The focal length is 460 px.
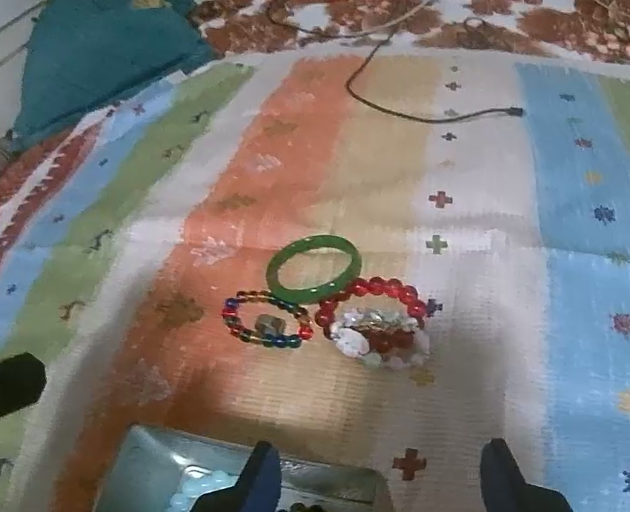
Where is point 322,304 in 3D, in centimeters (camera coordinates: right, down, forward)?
(0.5, 3.5, 32.8)

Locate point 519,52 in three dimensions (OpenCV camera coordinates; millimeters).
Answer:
(287, -320, 589)

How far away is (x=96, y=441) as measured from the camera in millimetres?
274

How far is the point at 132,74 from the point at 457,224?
0.67 metres

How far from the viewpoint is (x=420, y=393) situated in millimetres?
262

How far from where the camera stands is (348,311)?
317mm

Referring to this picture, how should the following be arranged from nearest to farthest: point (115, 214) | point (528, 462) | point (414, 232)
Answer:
1. point (528, 462)
2. point (414, 232)
3. point (115, 214)

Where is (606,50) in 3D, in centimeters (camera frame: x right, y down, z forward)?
(44.7, -36.7, 58.2)

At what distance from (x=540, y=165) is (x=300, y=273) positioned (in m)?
0.24

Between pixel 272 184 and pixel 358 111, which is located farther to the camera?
pixel 358 111

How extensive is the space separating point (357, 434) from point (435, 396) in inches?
2.08

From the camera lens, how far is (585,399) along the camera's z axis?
229 millimetres

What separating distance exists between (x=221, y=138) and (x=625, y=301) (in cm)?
45.6

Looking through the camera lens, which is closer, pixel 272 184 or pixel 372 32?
pixel 272 184

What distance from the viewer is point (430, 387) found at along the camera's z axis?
10.36 inches

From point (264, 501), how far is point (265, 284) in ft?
0.87

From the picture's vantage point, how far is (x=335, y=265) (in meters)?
0.35

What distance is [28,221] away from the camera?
21.09 inches

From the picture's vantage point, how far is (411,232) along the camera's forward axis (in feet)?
1.17

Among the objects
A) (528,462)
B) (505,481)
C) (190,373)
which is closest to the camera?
(505,481)

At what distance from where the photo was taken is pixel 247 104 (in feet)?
1.91

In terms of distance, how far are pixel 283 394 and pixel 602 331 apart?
0.22 meters

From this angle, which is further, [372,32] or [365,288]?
[372,32]
